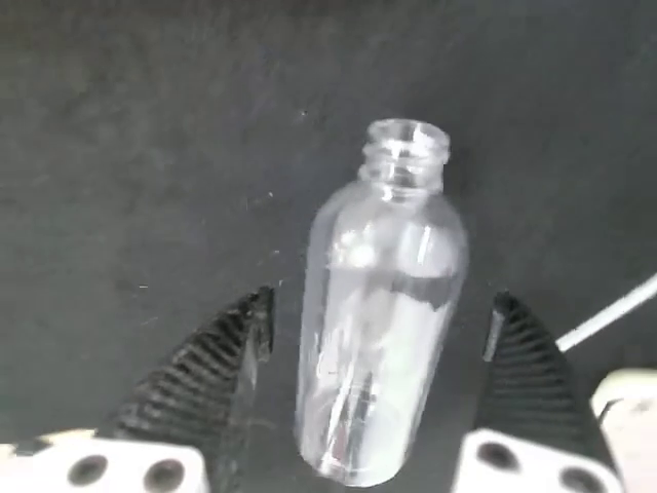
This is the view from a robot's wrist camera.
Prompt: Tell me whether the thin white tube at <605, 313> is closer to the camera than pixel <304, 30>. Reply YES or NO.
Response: NO

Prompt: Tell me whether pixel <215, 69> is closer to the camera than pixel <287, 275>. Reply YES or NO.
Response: YES

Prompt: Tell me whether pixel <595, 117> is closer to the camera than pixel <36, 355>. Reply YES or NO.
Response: YES

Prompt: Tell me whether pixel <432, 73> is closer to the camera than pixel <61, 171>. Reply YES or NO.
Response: YES

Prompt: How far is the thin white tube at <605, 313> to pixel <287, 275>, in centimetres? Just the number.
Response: 10.2

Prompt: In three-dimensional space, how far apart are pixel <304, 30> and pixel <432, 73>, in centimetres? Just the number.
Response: 3.4

